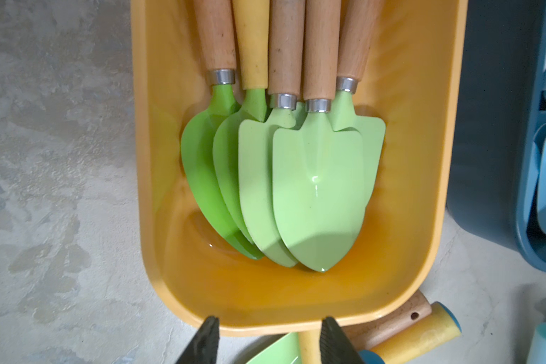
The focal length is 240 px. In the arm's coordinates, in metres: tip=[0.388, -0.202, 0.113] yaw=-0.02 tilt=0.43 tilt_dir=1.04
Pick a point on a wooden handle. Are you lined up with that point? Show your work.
Wooden handle: at (322, 3)
Spot straight below the gripper: (254, 261)
Gap right in the picture ~ 0.039 m
Gap up in the picture ~ 0.151 m
Picture right, in the arm's axes = (cos(yaw), sin(yaw)) = (cos(-0.02), sin(-0.02)) = (1.000, -0.020)
Picture up, in the arm's axes = (-sin(yaw), cos(yaw)) = (0.020, 1.000)
Move = gap right * picture right + gap up * picture up = 0.039 * (1.000, -0.020) + 0.151 * (0.020, 1.000) = (0.042, 0.150) m
Goal = tip + move = (0.388, -0.202) + (0.042, 0.150) = (0.430, -0.052) m
Distance to move = sqrt(0.042**2 + 0.150**2) = 0.156 m
Lined up (within 0.02 m)? 0.156 >= 0.02, so no
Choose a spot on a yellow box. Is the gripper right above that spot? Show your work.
Yellow box: at (263, 298)
Spot straight below the gripper: (254, 261)
Gap right in the picture ~ 0.002 m
Gap up in the picture ~ -0.014 m
Picture right, in the arm's axes = (cos(yaw), sin(yaw)) = (cos(-0.02), sin(-0.02)) = (1.000, -0.020)
Picture up, in the arm's axes = (-sin(yaw), cos(yaw)) = (0.020, 1.000)
Move = gap right * picture right + gap up * picture up = 0.002 * (1.000, -0.020) + (-0.014) * (0.020, 1.000) = (0.002, -0.014) m
Goal = tip + move = (0.388, -0.202) + (0.002, -0.014) = (0.390, -0.216) m
Distance to move = sqrt(0.002**2 + (-0.014)**2) = 0.014 m
Lined up (within 0.02 m)? 0.014 < 0.02, so yes
